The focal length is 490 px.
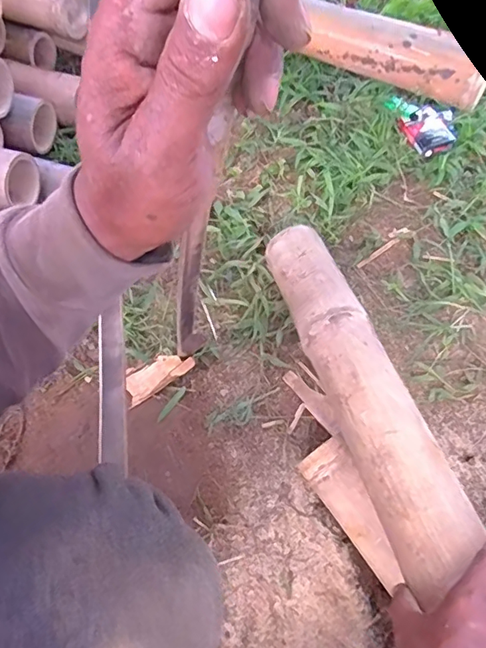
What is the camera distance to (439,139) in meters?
0.817

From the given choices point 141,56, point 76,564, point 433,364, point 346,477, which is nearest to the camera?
point 141,56

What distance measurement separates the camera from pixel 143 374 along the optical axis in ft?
2.227

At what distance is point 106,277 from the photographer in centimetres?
23.9

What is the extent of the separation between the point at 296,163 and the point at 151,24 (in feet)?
2.329

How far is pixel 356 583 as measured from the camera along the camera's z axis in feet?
1.886

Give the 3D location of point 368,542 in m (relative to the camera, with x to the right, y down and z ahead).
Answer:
(0.138, 0.239, 0.535)

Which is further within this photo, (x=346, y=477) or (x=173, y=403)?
(x=173, y=403)

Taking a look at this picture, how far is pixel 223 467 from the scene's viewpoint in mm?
635

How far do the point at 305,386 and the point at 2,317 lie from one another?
1.581 feet

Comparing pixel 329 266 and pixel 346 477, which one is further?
pixel 329 266

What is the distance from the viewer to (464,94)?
0.741m

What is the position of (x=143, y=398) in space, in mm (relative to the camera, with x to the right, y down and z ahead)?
(-136, 101, 667)

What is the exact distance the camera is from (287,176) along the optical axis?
842 mm

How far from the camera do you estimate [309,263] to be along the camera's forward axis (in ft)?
2.053

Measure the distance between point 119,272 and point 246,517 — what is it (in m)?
0.461

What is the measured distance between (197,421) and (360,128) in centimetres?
57.4

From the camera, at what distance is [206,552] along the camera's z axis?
27.1 centimetres

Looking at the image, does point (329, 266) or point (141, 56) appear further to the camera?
point (329, 266)

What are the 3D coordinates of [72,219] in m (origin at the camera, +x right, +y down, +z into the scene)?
(-0.074, -0.046, 0.213)

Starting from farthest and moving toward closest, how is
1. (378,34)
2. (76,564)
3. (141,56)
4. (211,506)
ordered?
(378,34) → (211,506) → (76,564) → (141,56)

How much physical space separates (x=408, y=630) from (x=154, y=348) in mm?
464

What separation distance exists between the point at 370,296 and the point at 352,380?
0.828 ft
